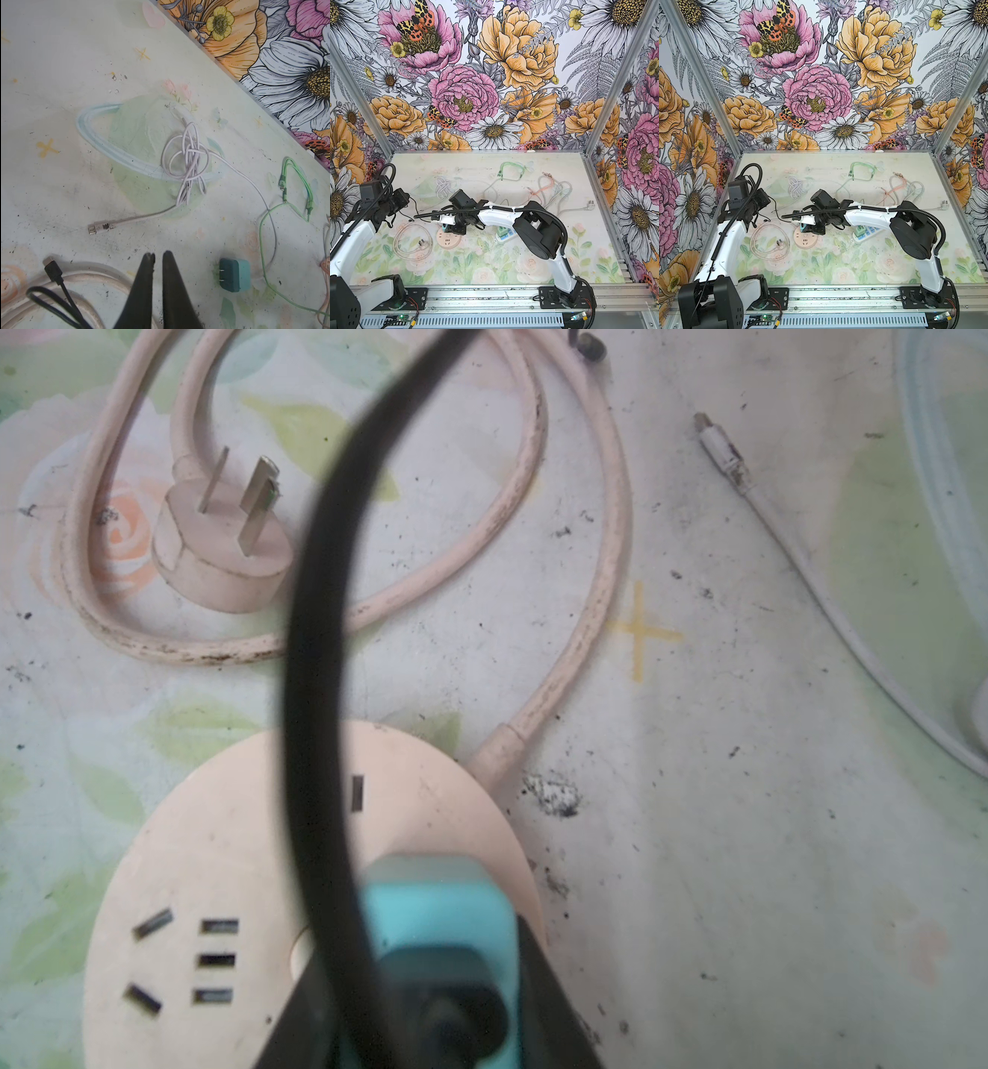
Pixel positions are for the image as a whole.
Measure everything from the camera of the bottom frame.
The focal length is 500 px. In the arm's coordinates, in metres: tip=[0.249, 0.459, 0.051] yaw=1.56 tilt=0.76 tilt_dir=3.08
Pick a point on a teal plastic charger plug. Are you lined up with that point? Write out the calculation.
Teal plastic charger plug: pixel (438, 913)
Going straight down, the gripper lands at: (415, 903)
Gap right in the picture ≈ 0.001 m
Gap up in the picture ≈ 0.009 m
Picture right, in the arm's axes = (cos(yaw), sin(yaw)) = (cos(1.56), sin(1.56)) = (0.011, 1.000)
Picture up, in the arm's axes = (-sin(yaw), cos(yaw)) = (-1.000, 0.011)
Move = gap right × picture right + gap up × picture up = 0.001 × (0.011, 1.000) + 0.009 × (-1.000, 0.011) = (-0.009, 0.001) m
Target = tip + move = (0.249, 0.459) + (-0.009, 0.001) = (0.240, 0.460) m
Distance to move = √((-0.009)² + 0.001²) = 0.009 m
Lined up (within 0.02 m)? 0.009 < 0.02, so yes
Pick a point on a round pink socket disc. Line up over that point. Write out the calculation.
Round pink socket disc: pixel (204, 843)
Going straight down, the gripper lands at: (415, 903)
Gap right in the picture ≈ -0.049 m
Gap up in the picture ≈ 0.016 m
Picture right, in the arm's axes = (cos(yaw), sin(yaw)) = (cos(1.56), sin(1.56)) = (0.011, 1.000)
Picture up, in the arm's axes = (-sin(yaw), cos(yaw)) = (-1.000, 0.011)
Move = gap right × picture right + gap up × picture up = -0.049 × (0.011, 1.000) + 0.016 × (-1.000, 0.011) = (-0.017, -0.049) m
Target = tip + move = (0.249, 0.459) + (-0.017, -0.049) = (0.232, 0.410) m
Distance to move = √((-0.017)² + (-0.049)²) = 0.052 m
Lined up before moving (within 0.02 m)? 0.052 ≥ 0.02, so no
